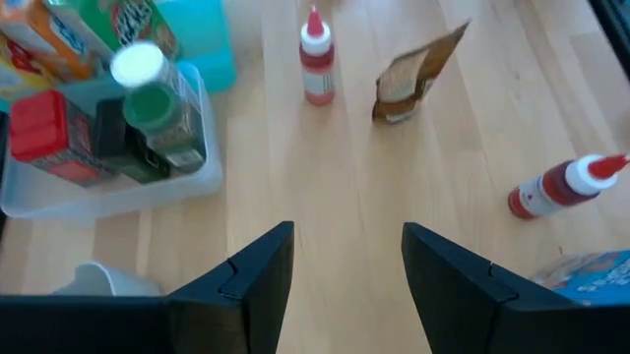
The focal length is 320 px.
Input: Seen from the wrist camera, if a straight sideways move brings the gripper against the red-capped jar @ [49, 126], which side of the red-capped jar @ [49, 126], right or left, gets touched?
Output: right
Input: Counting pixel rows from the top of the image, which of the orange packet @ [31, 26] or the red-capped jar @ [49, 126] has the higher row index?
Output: the red-capped jar
